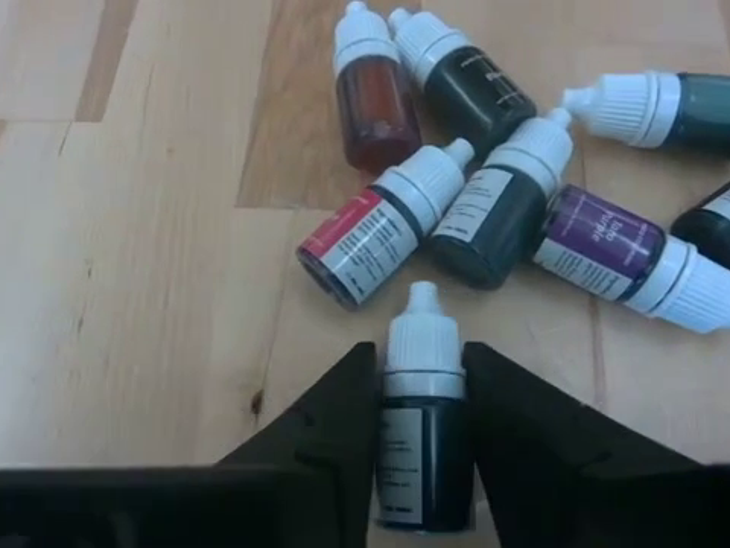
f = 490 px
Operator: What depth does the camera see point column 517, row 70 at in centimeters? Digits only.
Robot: 13.6
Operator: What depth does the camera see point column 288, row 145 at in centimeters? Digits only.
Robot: 13.3
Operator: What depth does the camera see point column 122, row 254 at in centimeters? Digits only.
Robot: 12.6
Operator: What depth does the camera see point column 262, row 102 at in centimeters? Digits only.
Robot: 13.8
